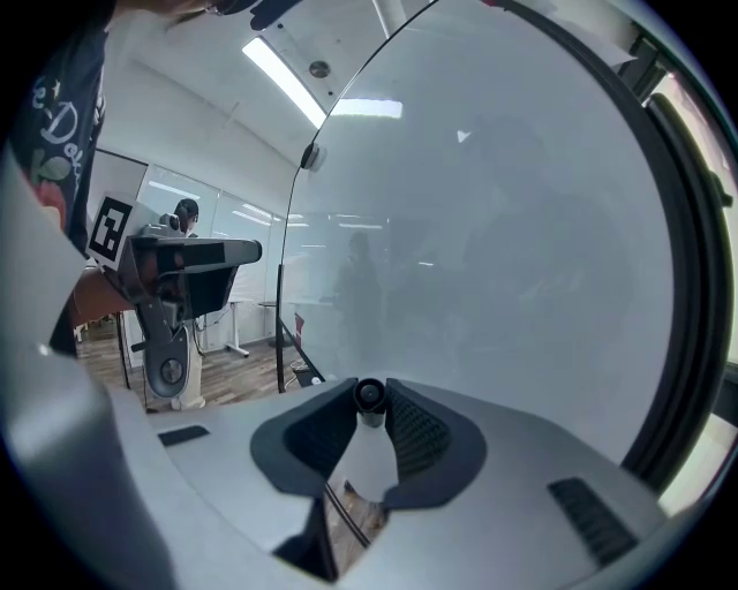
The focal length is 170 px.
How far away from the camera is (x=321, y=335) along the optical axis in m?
0.372

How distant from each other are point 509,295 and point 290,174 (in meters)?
3.838

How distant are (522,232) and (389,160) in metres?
0.192

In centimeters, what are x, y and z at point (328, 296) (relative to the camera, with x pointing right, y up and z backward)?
(-8.7, -0.4, -34.5)

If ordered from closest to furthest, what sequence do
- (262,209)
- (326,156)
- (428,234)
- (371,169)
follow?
1. (428,234)
2. (371,169)
3. (326,156)
4. (262,209)

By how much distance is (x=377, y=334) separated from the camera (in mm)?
214

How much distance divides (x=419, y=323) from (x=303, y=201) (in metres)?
0.666

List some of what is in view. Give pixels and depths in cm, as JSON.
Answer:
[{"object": "marker", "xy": [370, 396], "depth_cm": 9.4}]

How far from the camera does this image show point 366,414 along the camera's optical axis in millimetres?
93

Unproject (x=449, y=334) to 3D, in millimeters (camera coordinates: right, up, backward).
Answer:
(65, -33, -136)

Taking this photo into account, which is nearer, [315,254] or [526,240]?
[526,240]

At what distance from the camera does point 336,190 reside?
34.2 cm

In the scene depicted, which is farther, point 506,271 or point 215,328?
point 215,328

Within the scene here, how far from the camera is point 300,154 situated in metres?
2.443

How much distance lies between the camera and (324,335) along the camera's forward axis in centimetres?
35.6

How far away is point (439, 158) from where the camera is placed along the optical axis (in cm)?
13.5

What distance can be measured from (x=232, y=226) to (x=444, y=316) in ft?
10.261

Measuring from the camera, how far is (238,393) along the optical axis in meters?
1.486
